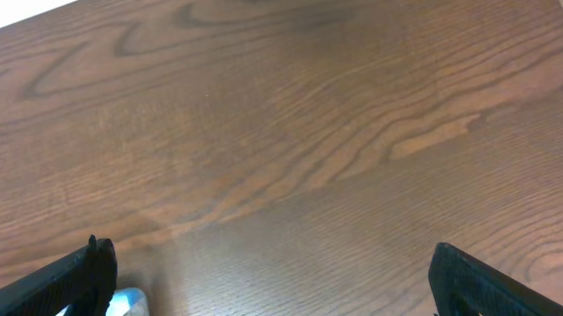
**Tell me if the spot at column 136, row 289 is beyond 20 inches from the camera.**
No.

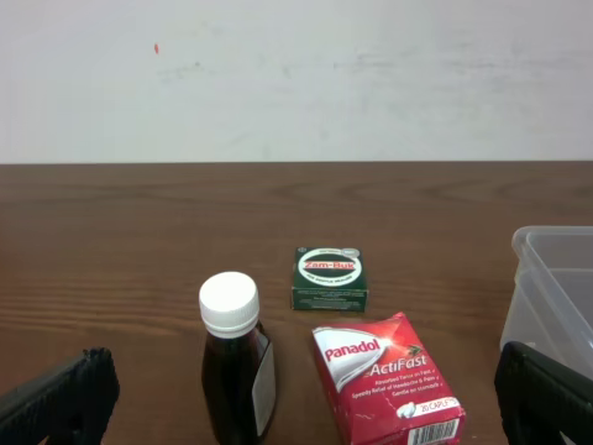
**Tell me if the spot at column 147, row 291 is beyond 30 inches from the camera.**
No.

